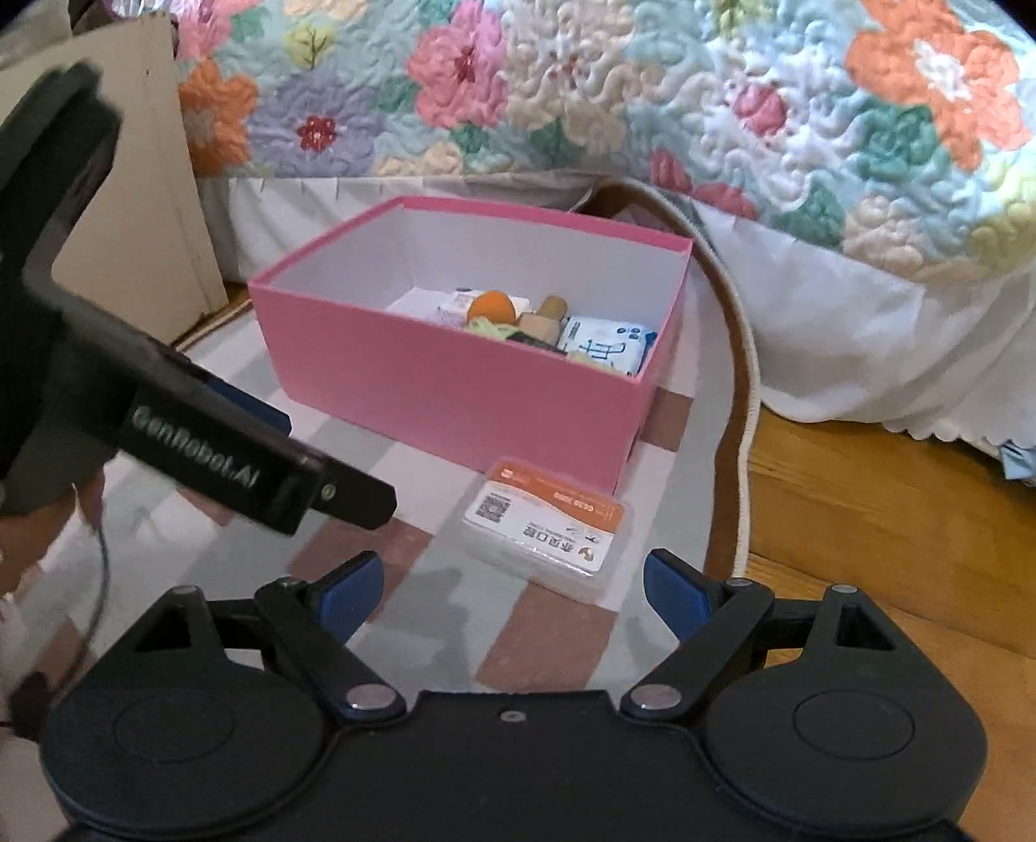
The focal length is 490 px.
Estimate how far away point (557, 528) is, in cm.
25.1
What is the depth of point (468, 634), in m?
0.24
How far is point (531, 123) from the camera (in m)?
0.36
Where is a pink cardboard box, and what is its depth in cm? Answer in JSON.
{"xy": [469, 399], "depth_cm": 27.1}
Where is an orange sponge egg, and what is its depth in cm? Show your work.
Pixel: (494, 305)
Edge pixels: (470, 305), (514, 308)
Span in pixels = √((514 − 470)² + (308 − 305)²) = 44 px
Real span ≈ 3.5 cm
Distance from the camera = focal length × real span / span in pixels = 490 × 3.5 / 44 = 39.0 cm
